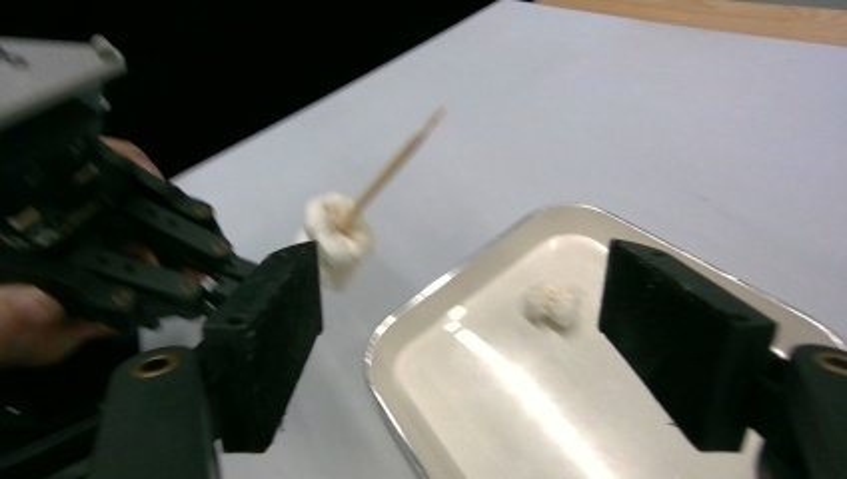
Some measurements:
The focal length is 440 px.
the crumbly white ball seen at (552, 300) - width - 0.02 meters
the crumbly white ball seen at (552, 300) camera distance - 0.21 meters
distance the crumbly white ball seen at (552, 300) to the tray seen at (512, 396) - 0.05 meters
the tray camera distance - 0.19 meters
